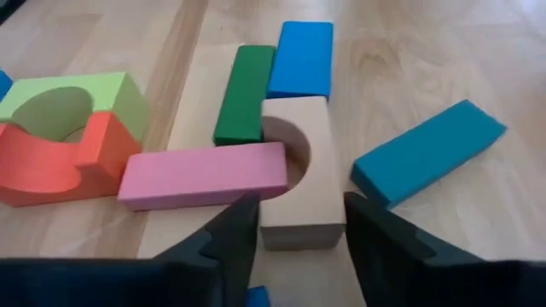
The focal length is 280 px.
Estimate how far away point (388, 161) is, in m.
0.122
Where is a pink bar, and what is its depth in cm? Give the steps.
Location: (194, 177)
Endpoints: (121, 183), (285, 169)
Apparent size = sqrt((285 - 121)**2 + (183 - 169)**2) = 165 px
Actual size ~ 7.4 cm
Distance = focal length * actual size / apparent size = 280 * 7.4 / 165 = 12.6 cm
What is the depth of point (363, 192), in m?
0.127
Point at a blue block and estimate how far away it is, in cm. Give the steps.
Location: (395, 170)
Endpoints: (414, 128), (442, 176)
Apparent size = sqrt((442 - 414)**2 + (176 - 128)**2) = 56 px
Actual size ~ 2.5 cm
Distance = focal length * actual size / apparent size = 280 * 2.5 / 56 = 12.5 cm
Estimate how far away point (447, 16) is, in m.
0.205
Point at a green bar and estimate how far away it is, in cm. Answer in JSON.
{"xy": [237, 130], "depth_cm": 13.4}
